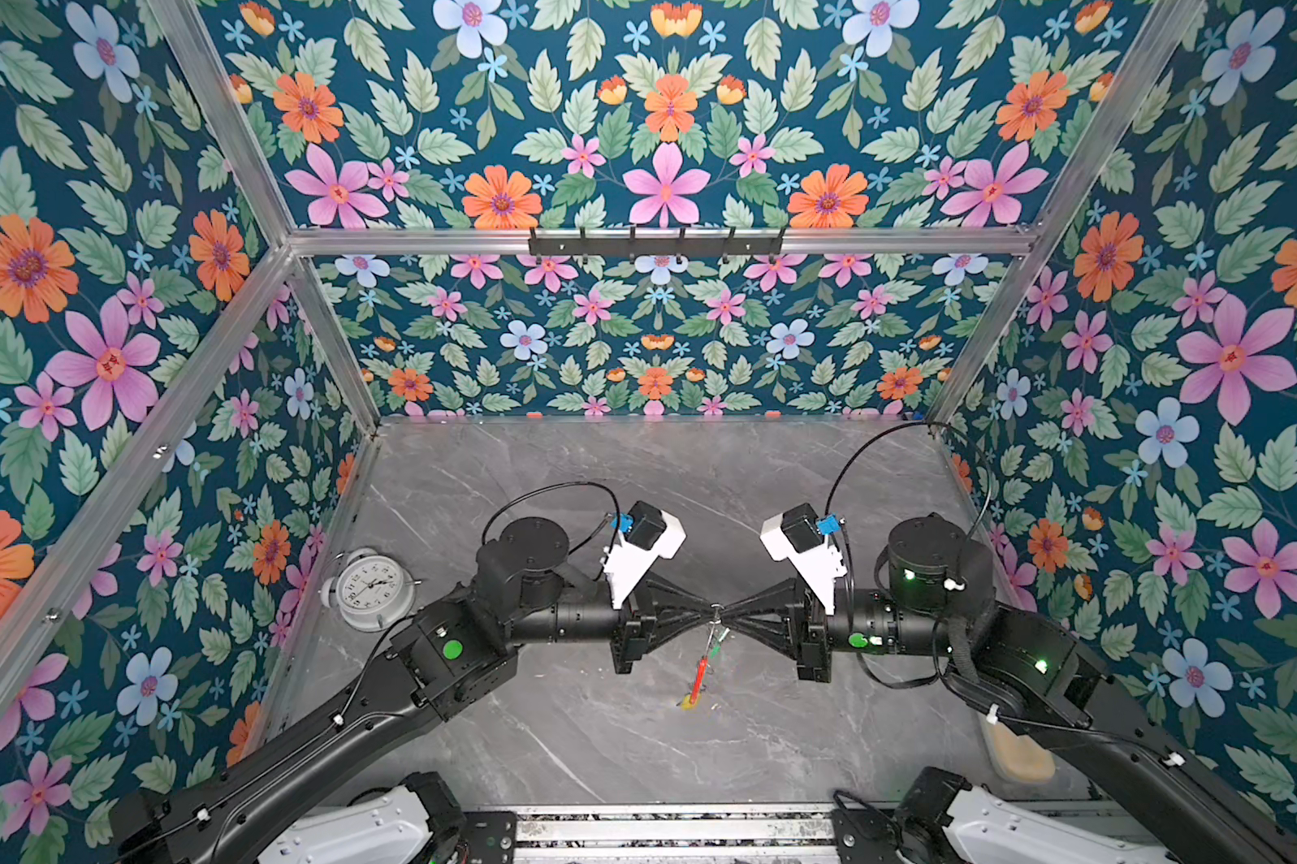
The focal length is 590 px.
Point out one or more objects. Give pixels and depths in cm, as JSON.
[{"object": "white round alarm clock", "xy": [370, 590], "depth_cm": 94.0}, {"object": "black hook rail", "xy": [734, 244], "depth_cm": 93.3}, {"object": "aluminium base rail", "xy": [606, 843], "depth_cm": 76.6}]
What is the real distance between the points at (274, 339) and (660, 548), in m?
0.791
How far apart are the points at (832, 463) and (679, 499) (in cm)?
31.7
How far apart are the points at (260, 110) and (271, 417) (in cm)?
43.5
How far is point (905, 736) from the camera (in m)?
0.841
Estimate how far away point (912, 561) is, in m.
0.452
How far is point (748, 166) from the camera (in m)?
0.875
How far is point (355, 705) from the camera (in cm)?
45.0
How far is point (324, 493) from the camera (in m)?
1.117
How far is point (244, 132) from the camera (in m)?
0.824
